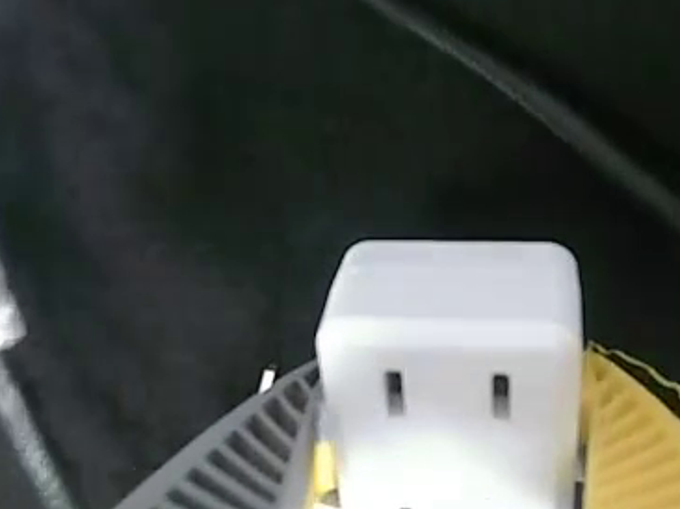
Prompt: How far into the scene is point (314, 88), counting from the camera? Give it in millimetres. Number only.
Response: 120

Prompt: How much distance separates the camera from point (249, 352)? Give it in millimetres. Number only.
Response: 136

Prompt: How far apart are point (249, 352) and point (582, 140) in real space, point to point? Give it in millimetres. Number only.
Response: 61

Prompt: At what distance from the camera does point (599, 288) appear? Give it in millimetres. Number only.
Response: 125

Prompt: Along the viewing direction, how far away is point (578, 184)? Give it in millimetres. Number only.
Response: 120

